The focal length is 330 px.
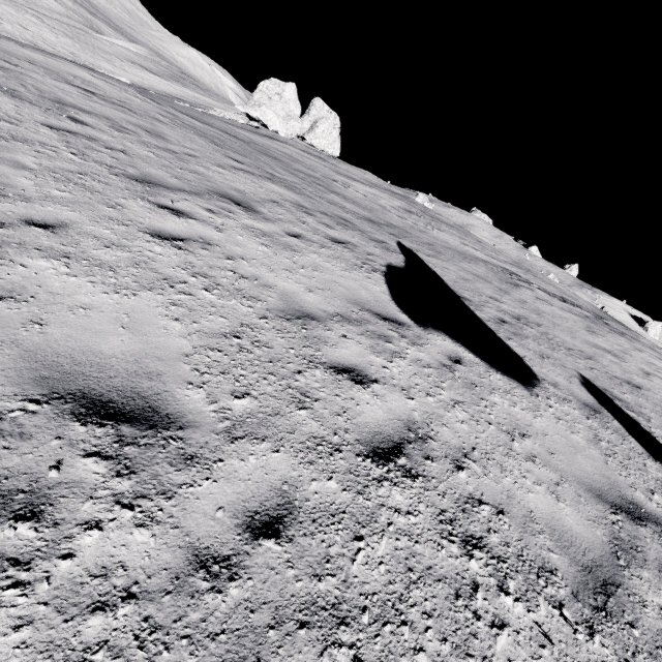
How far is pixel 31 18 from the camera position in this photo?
39.0m

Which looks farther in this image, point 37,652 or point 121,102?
point 121,102

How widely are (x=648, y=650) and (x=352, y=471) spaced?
8.98ft

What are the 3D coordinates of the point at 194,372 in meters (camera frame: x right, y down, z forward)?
(-1.23, 0.38, 3.00)

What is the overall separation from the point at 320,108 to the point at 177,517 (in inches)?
2280

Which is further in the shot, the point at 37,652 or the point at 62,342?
the point at 62,342

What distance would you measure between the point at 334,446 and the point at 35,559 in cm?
202

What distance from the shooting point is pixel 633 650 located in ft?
8.57

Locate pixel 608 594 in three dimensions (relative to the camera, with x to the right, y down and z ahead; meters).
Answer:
(2.47, 2.34, 2.95)

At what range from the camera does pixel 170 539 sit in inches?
76.6

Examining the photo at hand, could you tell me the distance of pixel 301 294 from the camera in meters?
5.07

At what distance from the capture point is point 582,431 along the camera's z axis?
5328 mm

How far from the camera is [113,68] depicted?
3775 cm

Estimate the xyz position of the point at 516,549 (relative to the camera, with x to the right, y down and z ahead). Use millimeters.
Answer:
(1638, 1930, 2920)

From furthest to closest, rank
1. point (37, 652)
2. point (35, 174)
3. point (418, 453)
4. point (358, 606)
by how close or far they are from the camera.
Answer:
point (35, 174) → point (418, 453) → point (358, 606) → point (37, 652)

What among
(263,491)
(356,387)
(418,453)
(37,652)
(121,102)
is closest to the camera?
(37,652)

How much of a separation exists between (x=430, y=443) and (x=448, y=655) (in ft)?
5.76

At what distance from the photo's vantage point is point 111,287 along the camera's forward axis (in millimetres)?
3439

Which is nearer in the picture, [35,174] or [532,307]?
[35,174]

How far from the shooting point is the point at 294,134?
38.9 m

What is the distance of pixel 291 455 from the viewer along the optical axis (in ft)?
8.96

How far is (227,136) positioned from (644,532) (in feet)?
52.5

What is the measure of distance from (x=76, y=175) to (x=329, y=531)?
20.1 feet
